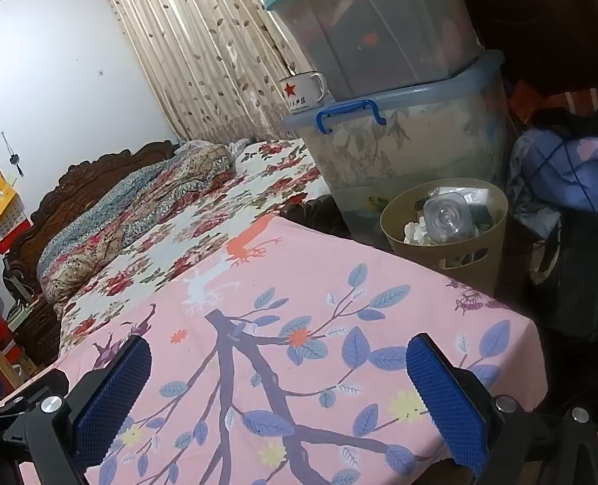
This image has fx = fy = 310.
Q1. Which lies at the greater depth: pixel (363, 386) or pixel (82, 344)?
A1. Pixel (82, 344)

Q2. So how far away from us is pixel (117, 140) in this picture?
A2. About 86.5 in

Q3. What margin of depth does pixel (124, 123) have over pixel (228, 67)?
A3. About 24.1 in

